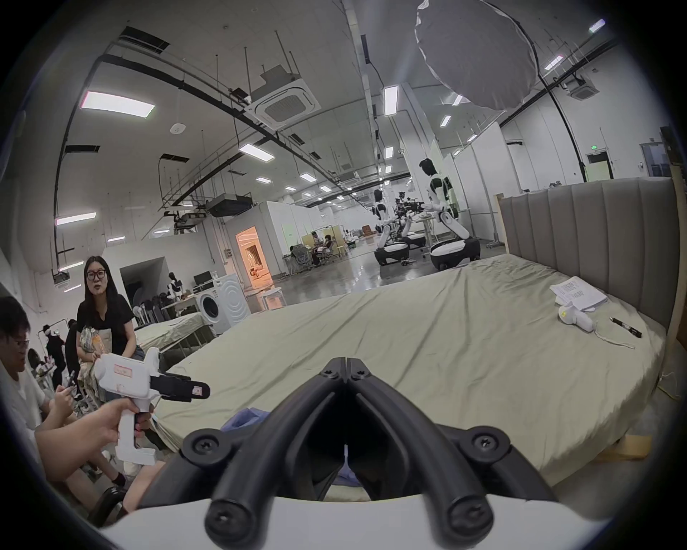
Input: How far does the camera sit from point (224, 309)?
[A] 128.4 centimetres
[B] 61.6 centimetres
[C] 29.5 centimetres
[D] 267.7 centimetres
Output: [D] 267.7 centimetres
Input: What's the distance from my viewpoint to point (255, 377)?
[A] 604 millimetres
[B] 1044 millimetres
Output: [A] 604 millimetres
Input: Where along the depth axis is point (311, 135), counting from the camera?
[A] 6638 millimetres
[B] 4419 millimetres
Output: [A] 6638 millimetres
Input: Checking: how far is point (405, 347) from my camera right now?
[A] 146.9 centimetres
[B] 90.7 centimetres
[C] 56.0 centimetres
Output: [C] 56.0 centimetres
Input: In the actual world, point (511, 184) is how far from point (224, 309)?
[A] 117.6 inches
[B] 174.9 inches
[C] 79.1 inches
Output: [B] 174.9 inches
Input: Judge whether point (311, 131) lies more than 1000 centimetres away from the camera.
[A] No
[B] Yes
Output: [A] No
